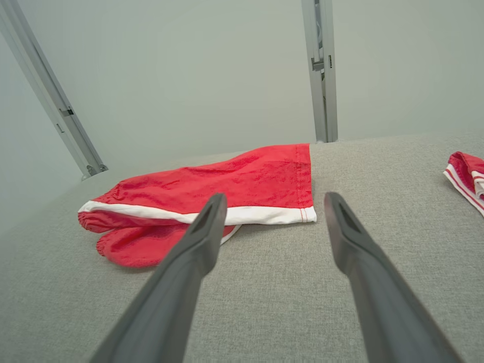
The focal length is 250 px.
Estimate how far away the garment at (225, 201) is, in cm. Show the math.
Actual size ~ 28.8 cm
Edges: (95, 232), (310, 182)
Apparent size = sqrt((310 - 95)**2 + (232 - 182)**2) = 221 px
Distance from the camera = focal length * actual size / apparent size = 250 * 28.8 / 221 = 32.6 cm
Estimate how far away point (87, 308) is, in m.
0.264
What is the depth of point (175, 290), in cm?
6.6
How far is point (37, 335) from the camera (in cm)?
25.2
